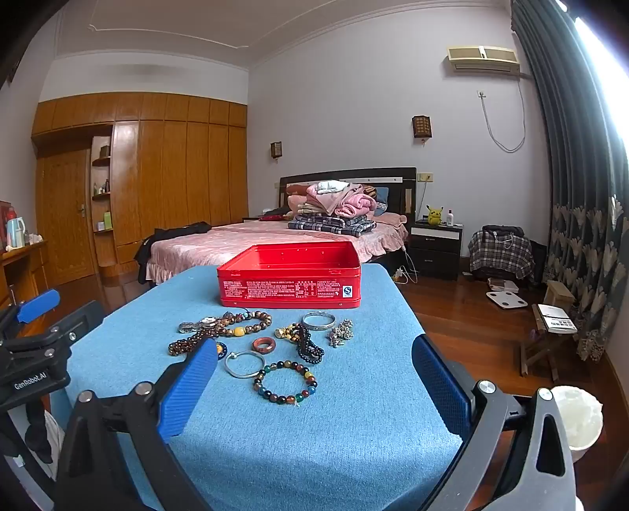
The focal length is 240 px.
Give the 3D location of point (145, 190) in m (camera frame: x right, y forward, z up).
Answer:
(-2.271, 2.549, 1.040)

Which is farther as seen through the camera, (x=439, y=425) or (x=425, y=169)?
(x=425, y=169)

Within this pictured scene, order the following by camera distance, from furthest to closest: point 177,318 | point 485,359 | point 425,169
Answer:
point 425,169 → point 485,359 → point 177,318

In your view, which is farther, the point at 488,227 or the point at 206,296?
the point at 488,227

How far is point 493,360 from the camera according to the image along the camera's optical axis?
0.867 metres

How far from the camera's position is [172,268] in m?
1.303

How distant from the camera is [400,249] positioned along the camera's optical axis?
6.866 ft

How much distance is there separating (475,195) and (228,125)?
3.737m

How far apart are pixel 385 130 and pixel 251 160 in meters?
2.402

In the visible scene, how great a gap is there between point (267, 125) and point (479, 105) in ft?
10.048

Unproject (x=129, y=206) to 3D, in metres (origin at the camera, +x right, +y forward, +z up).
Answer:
(-2.425, 2.401, 0.806)

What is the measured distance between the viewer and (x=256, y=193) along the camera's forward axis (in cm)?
384.3

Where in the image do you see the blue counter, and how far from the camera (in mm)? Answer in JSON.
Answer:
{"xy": [353, 413], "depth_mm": 182}

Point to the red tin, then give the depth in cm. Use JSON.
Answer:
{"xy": [289, 281], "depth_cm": 38.3}

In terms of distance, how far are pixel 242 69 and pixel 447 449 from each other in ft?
16.634

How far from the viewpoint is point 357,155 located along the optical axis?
8.587ft

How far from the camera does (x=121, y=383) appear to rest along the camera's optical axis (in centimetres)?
18.9

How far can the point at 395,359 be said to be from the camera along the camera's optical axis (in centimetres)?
25.0

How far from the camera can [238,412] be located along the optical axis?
18.3 centimetres
